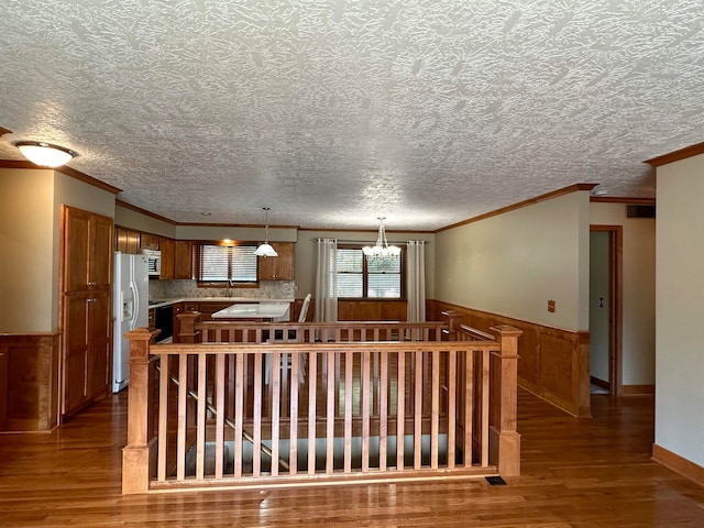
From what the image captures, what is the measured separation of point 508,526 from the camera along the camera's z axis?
2.27 meters

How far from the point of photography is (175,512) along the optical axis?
2355 mm

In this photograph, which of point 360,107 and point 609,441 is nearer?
point 360,107

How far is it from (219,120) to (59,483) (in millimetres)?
2541

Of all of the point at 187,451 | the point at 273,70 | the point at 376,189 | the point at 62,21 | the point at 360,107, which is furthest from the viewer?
the point at 376,189

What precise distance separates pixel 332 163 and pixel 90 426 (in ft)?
10.4

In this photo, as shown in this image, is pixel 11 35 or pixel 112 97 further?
pixel 112 97

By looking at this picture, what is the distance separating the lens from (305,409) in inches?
163

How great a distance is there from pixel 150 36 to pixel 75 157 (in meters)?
2.25

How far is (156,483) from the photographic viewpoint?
2584mm

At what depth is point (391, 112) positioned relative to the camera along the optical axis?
2.26m

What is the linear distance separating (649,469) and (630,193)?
2.79 metres

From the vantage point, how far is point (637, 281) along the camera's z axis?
489 centimetres

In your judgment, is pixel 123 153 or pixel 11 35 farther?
pixel 123 153

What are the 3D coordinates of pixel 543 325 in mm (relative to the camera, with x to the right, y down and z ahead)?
(2150, 684, 4645)

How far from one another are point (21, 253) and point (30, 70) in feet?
7.72

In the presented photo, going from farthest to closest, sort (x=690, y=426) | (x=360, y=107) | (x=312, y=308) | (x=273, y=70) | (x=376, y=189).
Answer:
(x=312, y=308) → (x=376, y=189) → (x=690, y=426) → (x=360, y=107) → (x=273, y=70)

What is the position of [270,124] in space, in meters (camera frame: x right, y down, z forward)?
(-0.49, -0.83, 2.49)

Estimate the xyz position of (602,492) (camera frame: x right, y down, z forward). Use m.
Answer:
(1.60, 1.46, 2.65)

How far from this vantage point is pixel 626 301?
4.88 m

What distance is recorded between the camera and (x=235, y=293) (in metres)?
7.95

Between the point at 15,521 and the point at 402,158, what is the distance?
327cm

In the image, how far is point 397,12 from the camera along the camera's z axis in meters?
1.39
